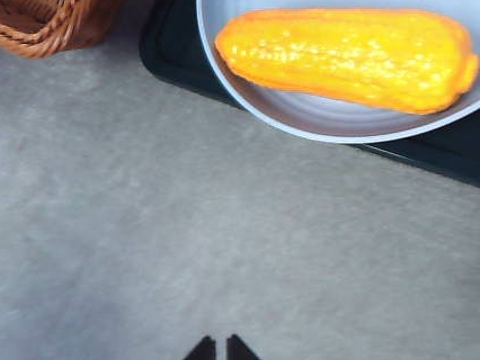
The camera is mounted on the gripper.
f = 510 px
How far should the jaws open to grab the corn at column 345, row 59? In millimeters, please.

44mm

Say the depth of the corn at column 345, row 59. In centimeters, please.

25.1cm

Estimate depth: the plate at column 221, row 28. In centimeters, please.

30.3cm

